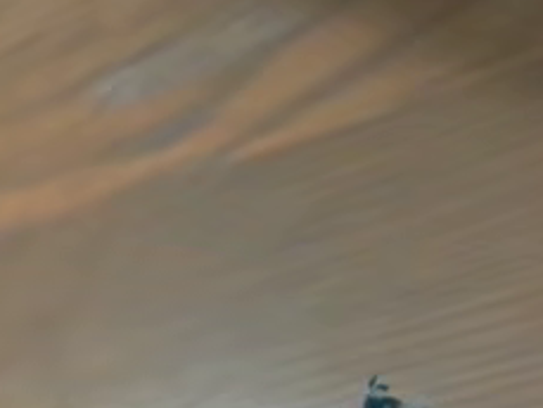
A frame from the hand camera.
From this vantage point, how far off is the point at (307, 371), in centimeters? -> 27.7
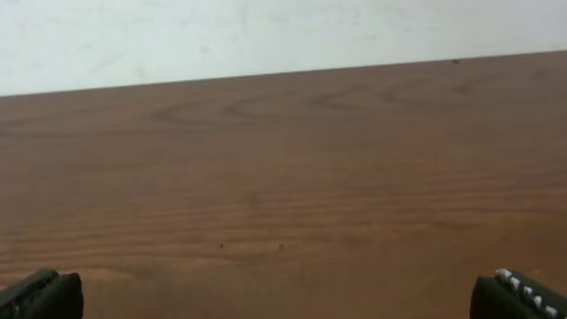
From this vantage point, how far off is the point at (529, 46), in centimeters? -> 67.8
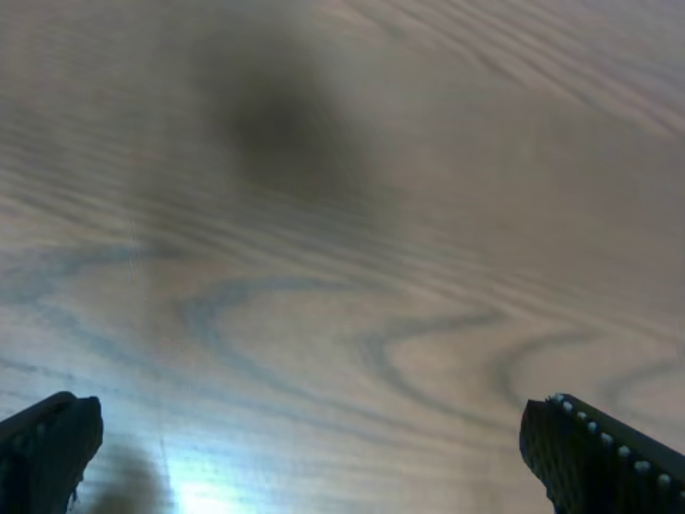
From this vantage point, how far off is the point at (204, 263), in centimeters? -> 26.6
